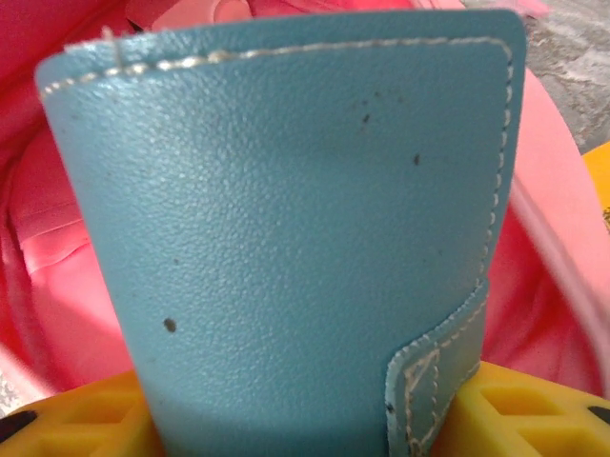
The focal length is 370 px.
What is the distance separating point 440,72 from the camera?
0.045 m

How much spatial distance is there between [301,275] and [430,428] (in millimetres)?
39

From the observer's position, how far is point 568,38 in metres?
0.276

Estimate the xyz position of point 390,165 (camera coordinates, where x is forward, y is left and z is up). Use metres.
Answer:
(0.047, -0.011, 0.008)

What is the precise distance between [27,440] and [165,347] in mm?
25

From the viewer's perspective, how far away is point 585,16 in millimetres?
278

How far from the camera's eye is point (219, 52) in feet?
0.131

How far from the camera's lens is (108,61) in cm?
4.1

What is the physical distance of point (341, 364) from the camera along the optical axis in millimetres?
55

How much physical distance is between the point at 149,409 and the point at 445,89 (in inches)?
2.68

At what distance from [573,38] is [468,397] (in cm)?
32.1

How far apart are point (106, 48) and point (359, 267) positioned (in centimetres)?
4.0

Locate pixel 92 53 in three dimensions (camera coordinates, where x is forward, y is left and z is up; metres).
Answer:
(0.041, 0.024, 0.020)

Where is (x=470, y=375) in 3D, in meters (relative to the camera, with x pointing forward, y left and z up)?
(0.066, -0.029, -0.027)

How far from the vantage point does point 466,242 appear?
57 millimetres

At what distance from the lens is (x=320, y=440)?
5.9cm

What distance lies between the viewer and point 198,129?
0.140 feet
